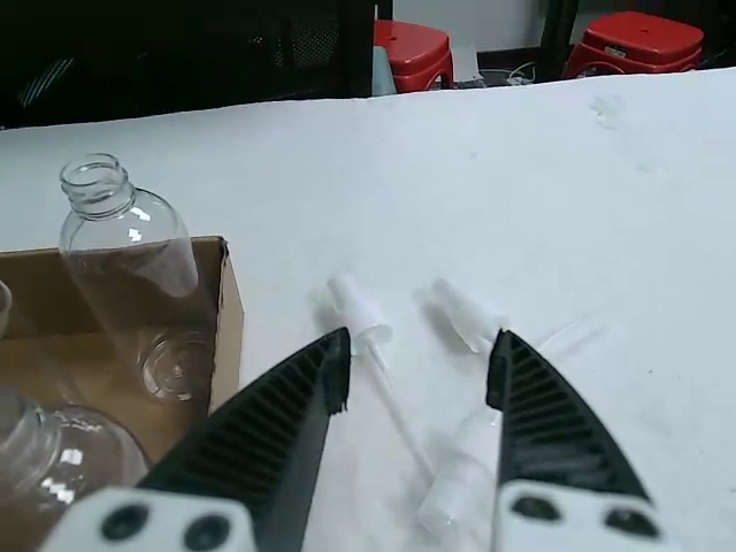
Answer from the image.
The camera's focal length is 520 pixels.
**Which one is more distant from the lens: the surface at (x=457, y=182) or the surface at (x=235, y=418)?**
surface at (x=457, y=182)

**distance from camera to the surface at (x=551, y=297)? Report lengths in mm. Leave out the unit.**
292

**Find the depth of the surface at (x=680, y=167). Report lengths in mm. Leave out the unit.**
396

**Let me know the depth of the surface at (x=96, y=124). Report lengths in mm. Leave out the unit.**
427

